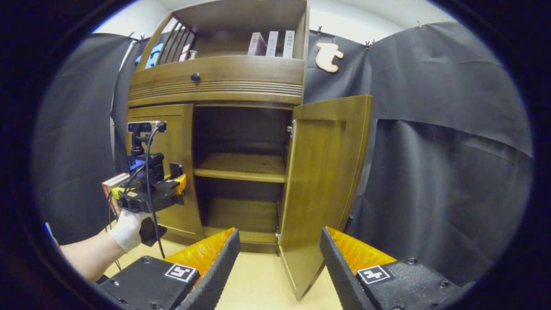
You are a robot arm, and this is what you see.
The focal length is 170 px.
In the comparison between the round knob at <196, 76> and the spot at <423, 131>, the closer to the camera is the round knob at <196, 76>.
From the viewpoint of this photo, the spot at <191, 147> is 43.8 centimeters away.
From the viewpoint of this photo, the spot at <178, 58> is 60.8 centimeters away.
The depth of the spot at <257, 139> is 82.4 centimeters.
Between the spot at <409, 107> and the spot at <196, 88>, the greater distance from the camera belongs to the spot at <409, 107>.
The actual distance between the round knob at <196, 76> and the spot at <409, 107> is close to 89.5 centimeters.
